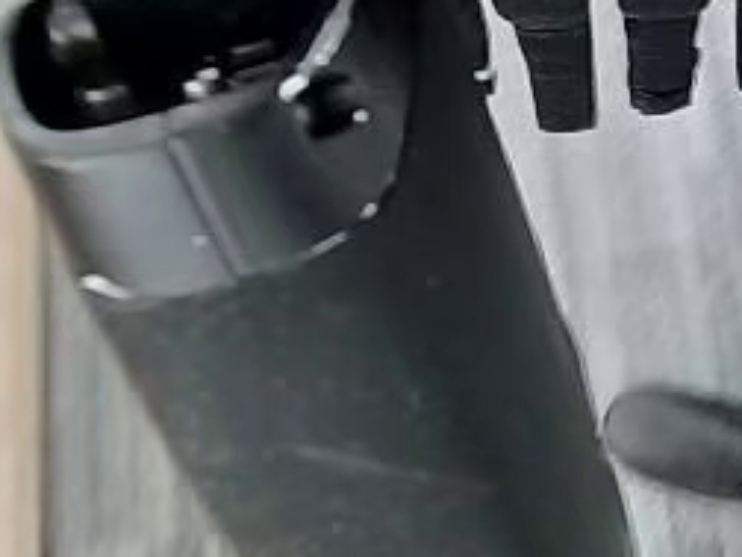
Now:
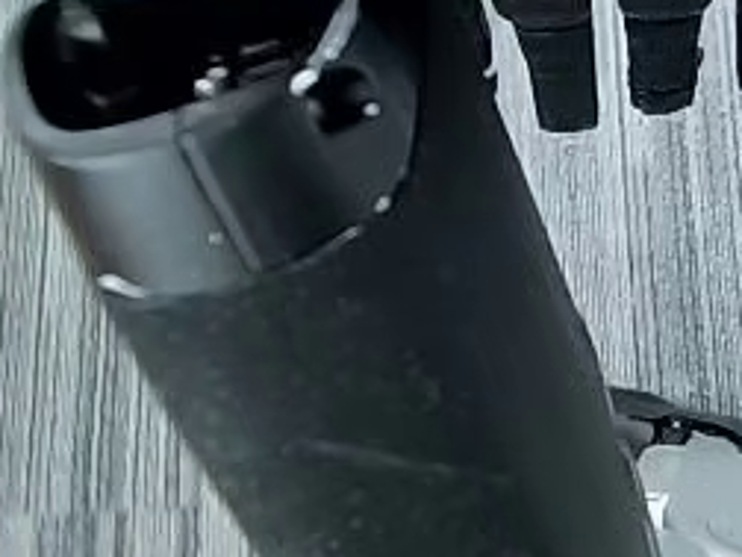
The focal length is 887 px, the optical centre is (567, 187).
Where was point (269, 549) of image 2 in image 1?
on the gripper
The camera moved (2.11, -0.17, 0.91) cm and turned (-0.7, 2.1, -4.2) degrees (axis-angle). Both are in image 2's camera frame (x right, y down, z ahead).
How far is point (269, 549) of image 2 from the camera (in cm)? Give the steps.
In image 1: it moves with the camera, so can't triangulate
Estimated depth ≈ 8.2 cm
